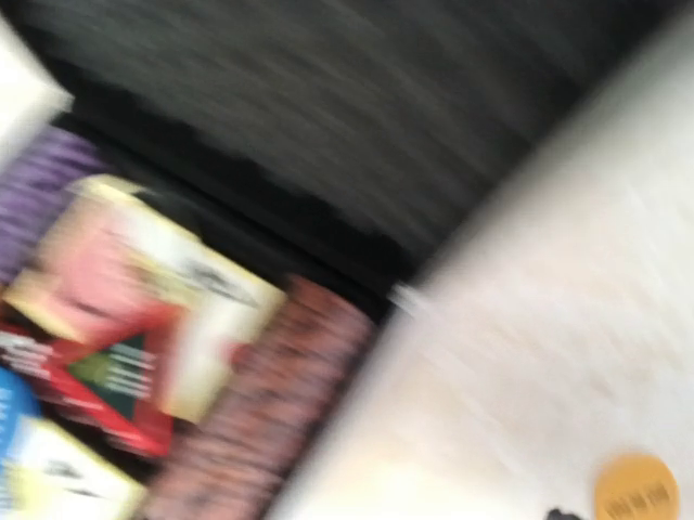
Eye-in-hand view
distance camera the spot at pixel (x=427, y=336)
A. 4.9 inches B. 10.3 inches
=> B
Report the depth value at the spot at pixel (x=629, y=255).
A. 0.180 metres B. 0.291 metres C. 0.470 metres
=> B
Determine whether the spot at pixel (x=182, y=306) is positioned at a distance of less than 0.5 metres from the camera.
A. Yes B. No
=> A
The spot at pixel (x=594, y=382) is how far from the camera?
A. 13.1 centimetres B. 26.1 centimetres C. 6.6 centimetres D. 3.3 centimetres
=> B
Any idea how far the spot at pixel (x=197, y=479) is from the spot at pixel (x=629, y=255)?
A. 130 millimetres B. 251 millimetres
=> B
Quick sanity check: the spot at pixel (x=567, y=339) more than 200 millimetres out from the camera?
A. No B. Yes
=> B
